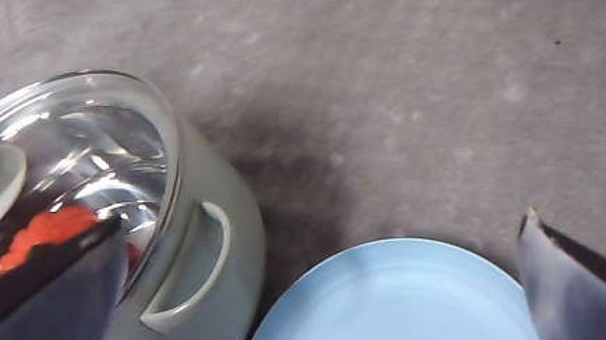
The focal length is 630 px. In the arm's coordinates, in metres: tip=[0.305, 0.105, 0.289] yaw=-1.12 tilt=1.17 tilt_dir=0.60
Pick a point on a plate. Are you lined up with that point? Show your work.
Plate: at (410, 336)
Spot straight below the gripper: below the image
Gap right in the image ≈ -0.031 m
Gap up in the image ≈ 0.102 m
Image right, in the arm's axes = (cos(yaw), sin(yaw)) = (cos(-1.12), sin(-1.12)) = (0.436, -0.900)
Image up, in the arm's axes = (-sin(yaw), cos(yaw)) = (0.900, 0.436)
Move = gap right · image right + gap up · image up = -0.031 · (0.436, -0.900) + 0.102 · (0.900, 0.436) = (0.078, 0.072) m
Goal = tip + move = (0.305, 0.105) + (0.078, 0.072) = (0.383, 0.177) m
Distance to move = √(0.078² + 0.072²) = 0.106 m
Lined up (within 0.02 m)? 0.106 ≥ 0.02, so no
